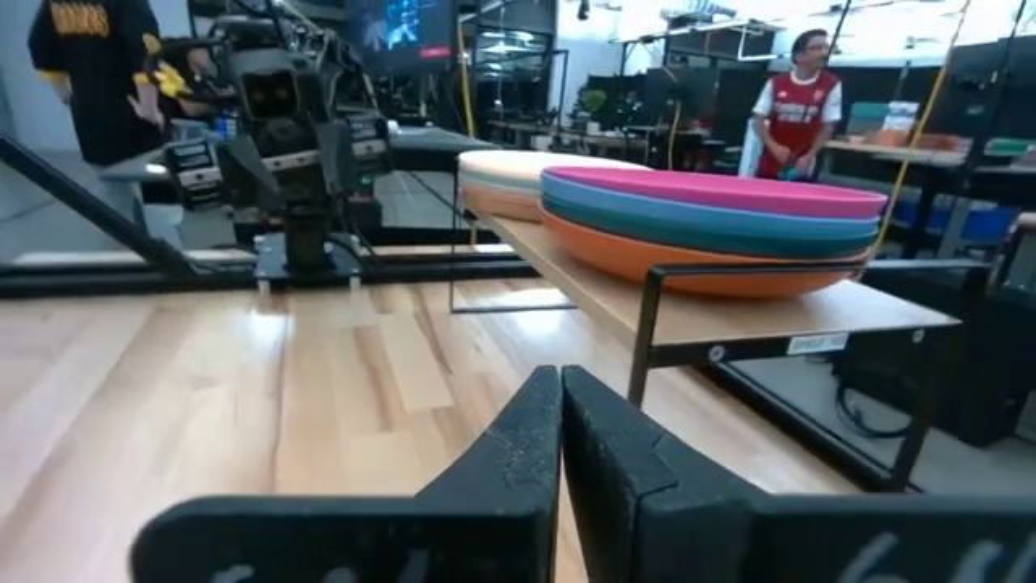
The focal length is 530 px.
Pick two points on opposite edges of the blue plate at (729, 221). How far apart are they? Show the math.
Physical size ≈ 17.0 cm
Edge pixels: (544, 191), (869, 235)
Apparent size = sqrt((869 - 544)^2 + (235 - 191)^2) = 328 px
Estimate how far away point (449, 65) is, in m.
1.052
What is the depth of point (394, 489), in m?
0.340
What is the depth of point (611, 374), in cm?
51.4
